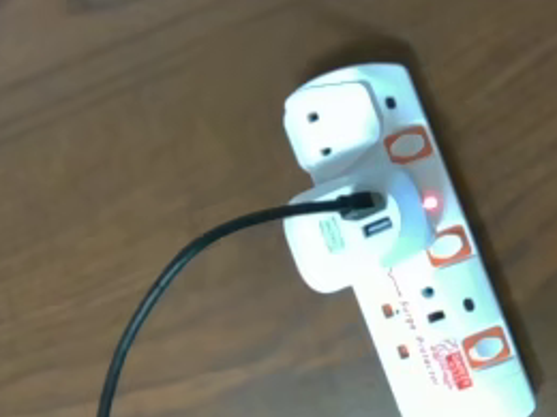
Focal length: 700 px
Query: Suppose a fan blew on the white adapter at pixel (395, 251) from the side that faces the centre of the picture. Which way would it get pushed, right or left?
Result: right
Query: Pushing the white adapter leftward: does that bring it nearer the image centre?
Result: yes
